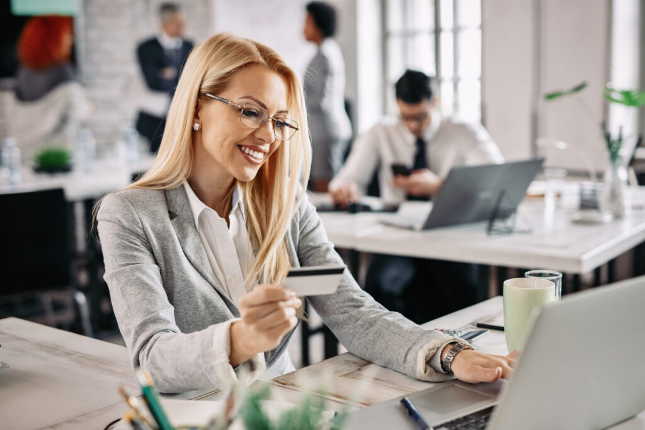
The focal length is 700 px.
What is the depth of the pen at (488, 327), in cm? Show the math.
Edges: (476, 325), (504, 328)
Physical span across the line of sight ≈ 5.7 cm
Span in pixels = √((504 − 476)² + (328 − 325)²) = 28 px
Distance from the camera = focal length × physical span / span in pixels = 700 × 5.7 / 28 = 142.5 cm
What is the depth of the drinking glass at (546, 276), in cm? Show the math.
Edges: (525, 272), (560, 298)
Physical span across the line of sight ≈ 7.5 cm
Span in pixels = √((560 − 525)² + (298 − 272)²) = 44 px
Distance from the camera = focal length × physical span / span in pixels = 700 × 7.5 / 44 = 119.3 cm
